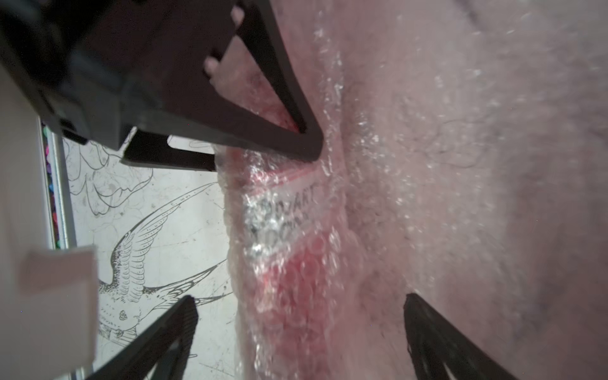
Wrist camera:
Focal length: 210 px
**Question:** Under 2 centimetres from my fingertips to the wine bottle at (x=286, y=211)?
**Answer:** No.

